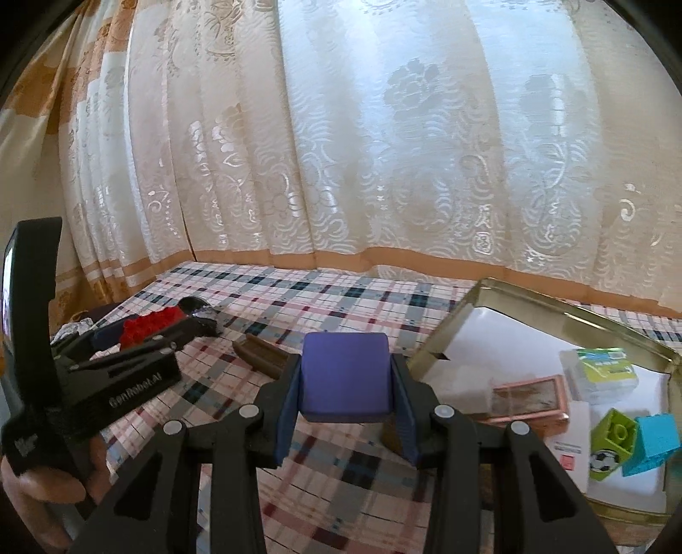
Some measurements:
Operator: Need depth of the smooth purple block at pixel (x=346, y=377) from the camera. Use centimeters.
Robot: The smooth purple block at pixel (x=346, y=377) sits 10.3 centimeters from the camera.
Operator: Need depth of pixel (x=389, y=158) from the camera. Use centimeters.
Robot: Pixel (x=389, y=158) sits 31.6 centimeters from the camera.
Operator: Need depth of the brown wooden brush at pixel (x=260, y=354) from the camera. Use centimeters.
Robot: The brown wooden brush at pixel (x=260, y=354) sits 23.4 centimeters from the camera.
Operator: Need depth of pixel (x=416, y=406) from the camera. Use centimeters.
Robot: Pixel (x=416, y=406) sits 7.9 centimeters from the camera.
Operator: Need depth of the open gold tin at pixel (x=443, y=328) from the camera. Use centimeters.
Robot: The open gold tin at pixel (x=443, y=328) sits 20.6 centimeters from the camera.
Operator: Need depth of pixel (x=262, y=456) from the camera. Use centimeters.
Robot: Pixel (x=262, y=456) sits 6.2 centimeters from the camera.
